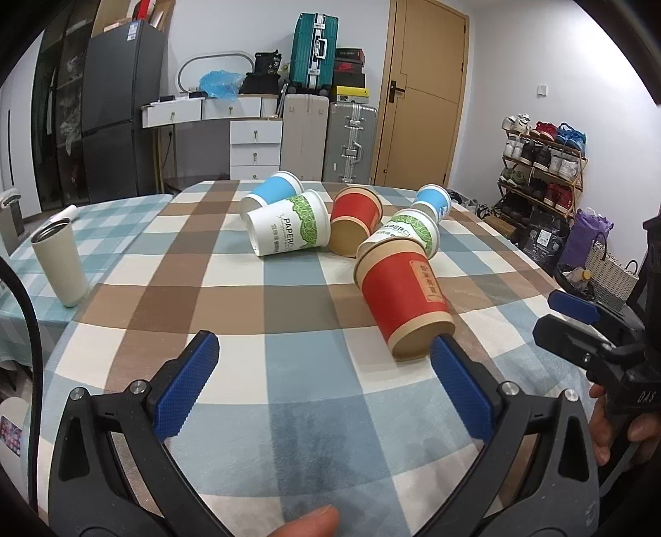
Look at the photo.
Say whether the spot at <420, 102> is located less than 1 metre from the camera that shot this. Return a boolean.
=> False
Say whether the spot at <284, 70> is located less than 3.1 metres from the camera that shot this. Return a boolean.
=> True
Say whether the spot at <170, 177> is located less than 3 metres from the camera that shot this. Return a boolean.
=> True
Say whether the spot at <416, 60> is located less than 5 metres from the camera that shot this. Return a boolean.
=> True
